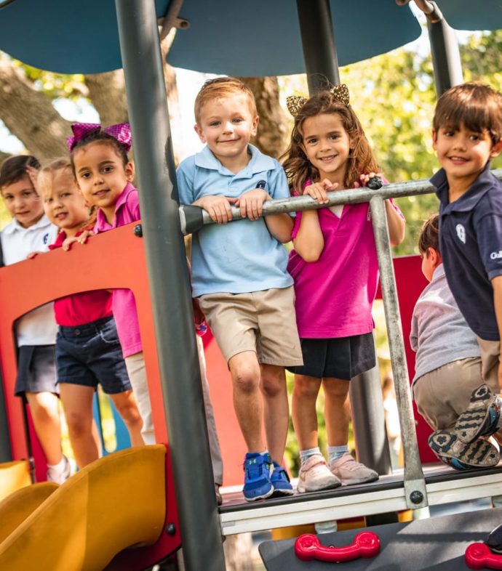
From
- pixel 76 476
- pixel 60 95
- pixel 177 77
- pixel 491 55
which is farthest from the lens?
pixel 491 55

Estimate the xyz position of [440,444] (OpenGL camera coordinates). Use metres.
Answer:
(0.61, -0.52, -2.88)

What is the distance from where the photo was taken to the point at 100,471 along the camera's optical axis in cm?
294

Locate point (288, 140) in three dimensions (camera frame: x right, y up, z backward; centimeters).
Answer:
(32, 125, -771)

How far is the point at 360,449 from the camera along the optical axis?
444cm

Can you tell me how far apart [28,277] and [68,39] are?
1558 mm

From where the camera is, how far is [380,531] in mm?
2861

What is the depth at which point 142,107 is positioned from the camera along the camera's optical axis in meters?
3.08

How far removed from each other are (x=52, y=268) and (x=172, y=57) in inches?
87.3

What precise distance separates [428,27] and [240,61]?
1258mm

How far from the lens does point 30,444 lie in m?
4.18

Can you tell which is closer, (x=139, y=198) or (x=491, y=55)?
(x=139, y=198)

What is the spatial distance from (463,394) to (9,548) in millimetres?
1519

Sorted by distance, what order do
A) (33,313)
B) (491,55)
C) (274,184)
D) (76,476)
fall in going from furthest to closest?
(491,55), (33,313), (274,184), (76,476)

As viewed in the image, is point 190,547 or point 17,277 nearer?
point 190,547

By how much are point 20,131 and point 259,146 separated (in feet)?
7.73

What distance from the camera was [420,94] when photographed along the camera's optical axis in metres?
14.7

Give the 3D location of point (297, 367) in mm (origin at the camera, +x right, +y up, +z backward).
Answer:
(177, -317, -3426)

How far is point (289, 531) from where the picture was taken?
438cm

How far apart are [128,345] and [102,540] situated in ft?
3.09

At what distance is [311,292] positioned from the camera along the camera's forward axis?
3410 mm

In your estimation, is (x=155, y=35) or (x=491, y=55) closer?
(x=155, y=35)

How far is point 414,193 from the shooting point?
9.82ft
